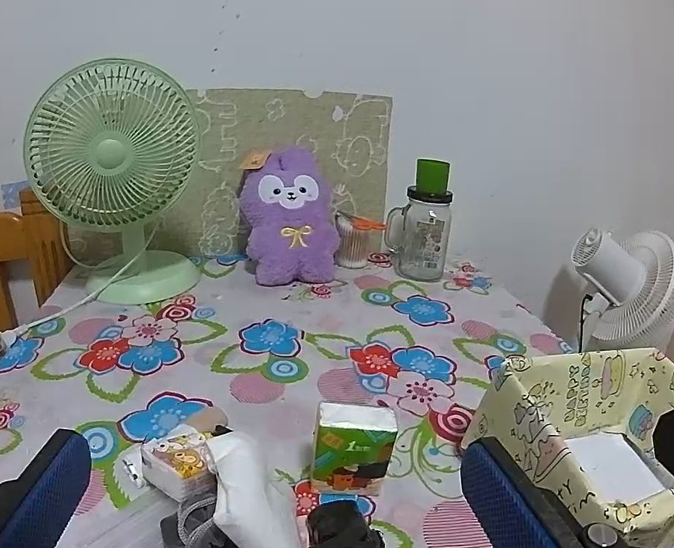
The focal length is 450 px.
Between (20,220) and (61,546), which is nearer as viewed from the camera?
(61,546)

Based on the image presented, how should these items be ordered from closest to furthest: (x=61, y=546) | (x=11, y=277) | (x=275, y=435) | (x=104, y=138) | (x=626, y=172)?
(x=61, y=546)
(x=275, y=435)
(x=104, y=138)
(x=11, y=277)
(x=626, y=172)

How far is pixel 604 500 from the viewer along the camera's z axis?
0.607 feet

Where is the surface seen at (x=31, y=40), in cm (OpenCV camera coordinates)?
(-48.9, -40.9, 54.3)

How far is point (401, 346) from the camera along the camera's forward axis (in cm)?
51.7

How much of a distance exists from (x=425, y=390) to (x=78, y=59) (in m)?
0.709

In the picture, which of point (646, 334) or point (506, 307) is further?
point (646, 334)

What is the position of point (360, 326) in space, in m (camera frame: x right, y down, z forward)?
(0.030, 0.066, 0.560)

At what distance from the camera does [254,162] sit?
2.269ft

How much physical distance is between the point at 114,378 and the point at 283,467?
0.211m

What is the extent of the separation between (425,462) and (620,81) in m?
0.996

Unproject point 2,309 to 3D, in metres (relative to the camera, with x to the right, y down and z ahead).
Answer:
(-0.615, 0.056, 0.656)

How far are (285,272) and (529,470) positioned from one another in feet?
1.543

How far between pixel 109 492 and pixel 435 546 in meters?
0.244

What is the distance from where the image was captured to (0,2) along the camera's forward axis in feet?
1.621

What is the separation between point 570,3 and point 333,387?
0.929 meters

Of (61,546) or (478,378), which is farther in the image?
(478,378)

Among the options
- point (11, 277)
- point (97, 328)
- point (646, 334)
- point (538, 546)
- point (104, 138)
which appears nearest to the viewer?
point (538, 546)

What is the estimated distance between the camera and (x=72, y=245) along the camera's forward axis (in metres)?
0.694

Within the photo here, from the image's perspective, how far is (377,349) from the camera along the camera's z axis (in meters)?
0.509

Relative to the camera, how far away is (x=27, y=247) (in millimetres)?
627

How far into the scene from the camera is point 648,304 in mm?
740

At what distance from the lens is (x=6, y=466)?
268mm
